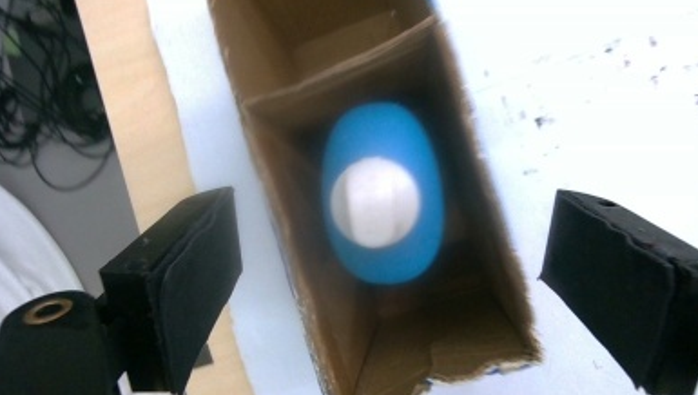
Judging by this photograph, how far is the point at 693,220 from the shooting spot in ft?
0.95

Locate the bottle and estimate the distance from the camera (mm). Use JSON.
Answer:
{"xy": [381, 203], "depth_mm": 133}

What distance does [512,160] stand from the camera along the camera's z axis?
1.026 feet

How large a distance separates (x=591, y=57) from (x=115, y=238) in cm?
116.7

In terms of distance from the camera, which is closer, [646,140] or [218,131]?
[646,140]

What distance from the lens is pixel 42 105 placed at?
1067mm

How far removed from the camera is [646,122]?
0.972ft

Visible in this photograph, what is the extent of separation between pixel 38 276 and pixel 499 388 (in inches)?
48.63

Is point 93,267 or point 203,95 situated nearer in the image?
point 203,95

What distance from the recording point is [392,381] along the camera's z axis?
0.18 meters

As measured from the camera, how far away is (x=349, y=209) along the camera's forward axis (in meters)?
0.14

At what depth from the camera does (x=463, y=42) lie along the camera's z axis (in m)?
0.32

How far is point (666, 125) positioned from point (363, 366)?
0.29m

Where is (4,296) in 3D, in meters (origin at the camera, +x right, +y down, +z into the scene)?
(-0.924, 0.265, 1.054)

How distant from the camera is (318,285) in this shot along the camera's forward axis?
0.19 m

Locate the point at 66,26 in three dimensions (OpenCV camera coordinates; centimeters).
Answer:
(-75.0, -45.5, 103.5)

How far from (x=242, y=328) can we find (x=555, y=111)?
0.32 meters

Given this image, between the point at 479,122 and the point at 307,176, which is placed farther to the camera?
the point at 479,122
